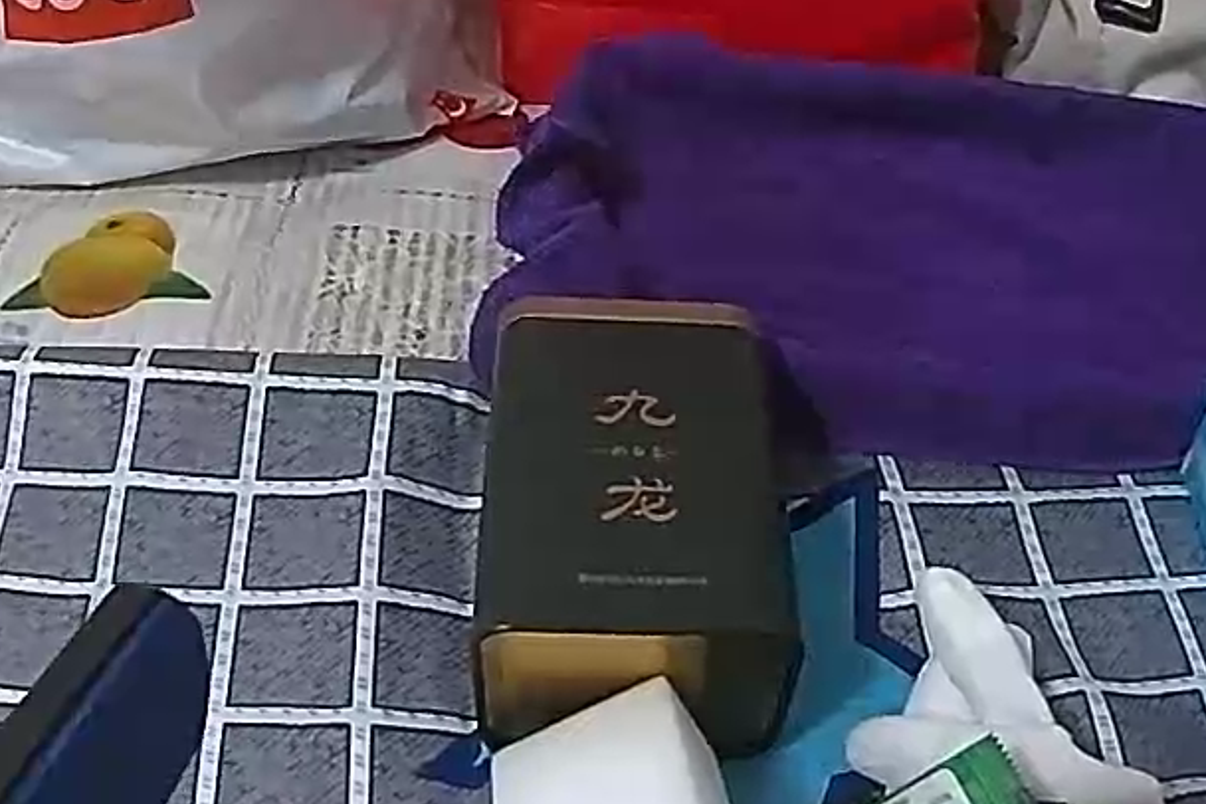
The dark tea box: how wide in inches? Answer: 3.0
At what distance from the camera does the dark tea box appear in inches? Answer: 12.0
